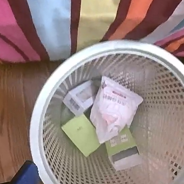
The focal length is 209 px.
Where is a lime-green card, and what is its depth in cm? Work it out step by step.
Location: (81, 139)
Edges: (71, 119), (95, 150)
Size in the image = √((95 − 71)² + (150 − 119)²) = 39 px
Actual size ≈ 8.0 cm
Depth = focal length × actual size / size in the image = 209 × 8.0 / 39 = 42.9 cm
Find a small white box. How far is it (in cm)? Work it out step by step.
Location: (77, 100)
Edges: (68, 108), (95, 86)
Size in the image = √((95 − 68)² + (108 − 86)²) = 35 px
Actual size ≈ 6.8 cm
Depth = focal length × actual size / size in the image = 209 × 6.8 / 35 = 40.6 cm
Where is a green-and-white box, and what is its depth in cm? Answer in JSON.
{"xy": [123, 152], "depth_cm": 37.6}
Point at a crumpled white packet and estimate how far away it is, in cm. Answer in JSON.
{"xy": [115, 110], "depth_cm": 37.3}
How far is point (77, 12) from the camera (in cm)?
14.5
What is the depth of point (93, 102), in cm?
39.5
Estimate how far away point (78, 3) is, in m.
0.133
